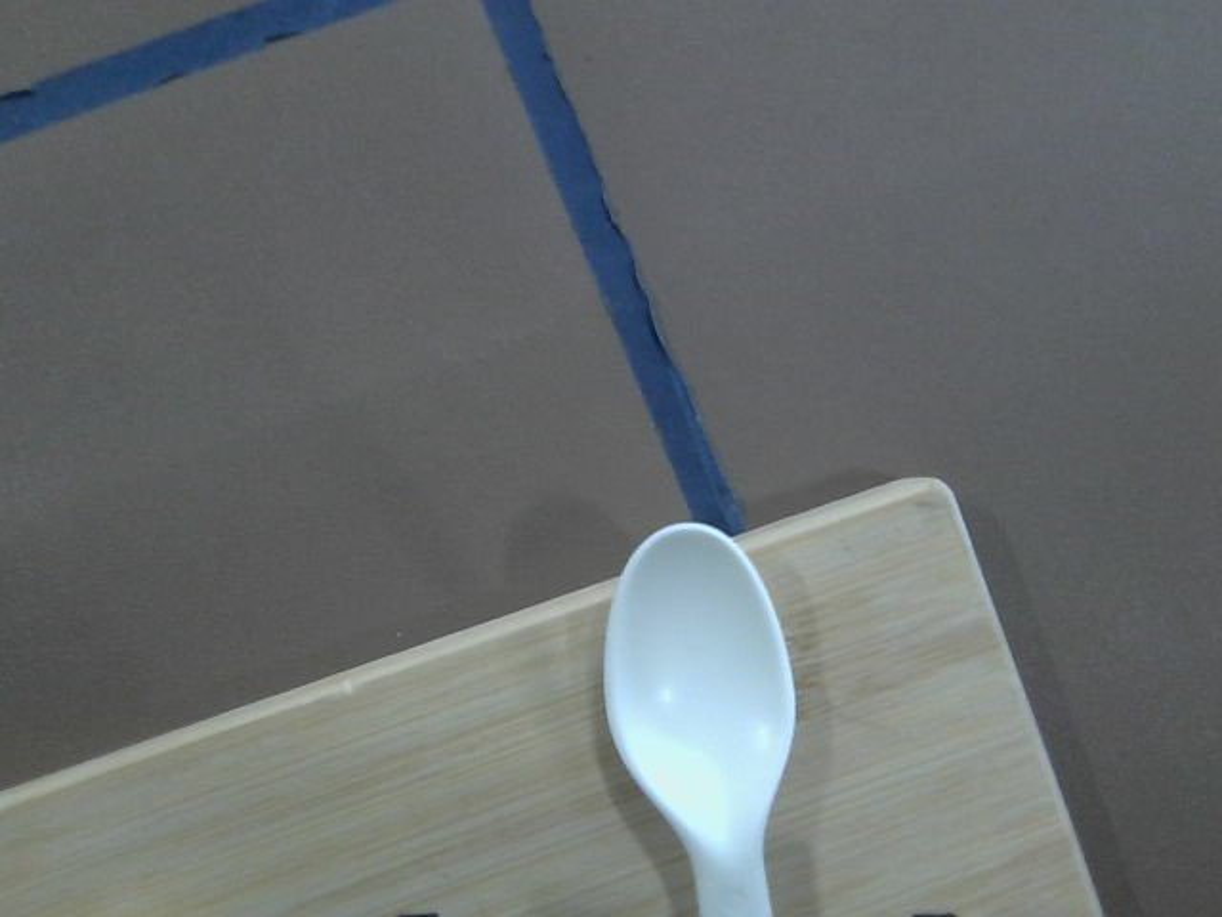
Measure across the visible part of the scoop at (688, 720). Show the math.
Real size ≈ 3.3 cm
Endpoints: (608, 720), (793, 720)
Size in the image = 793 - 608 = 185 px
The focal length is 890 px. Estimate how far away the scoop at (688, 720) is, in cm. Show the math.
Distance = focal length * real size / size in the image = 890 * 3.3 / 185 = 15.9 cm
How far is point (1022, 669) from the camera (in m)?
0.184
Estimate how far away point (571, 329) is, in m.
0.185
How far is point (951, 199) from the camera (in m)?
0.191
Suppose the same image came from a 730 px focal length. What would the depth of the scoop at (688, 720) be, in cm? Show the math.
Distance = focal length * real size / size in the image = 730 * 3.3 / 185 = 13.0 cm
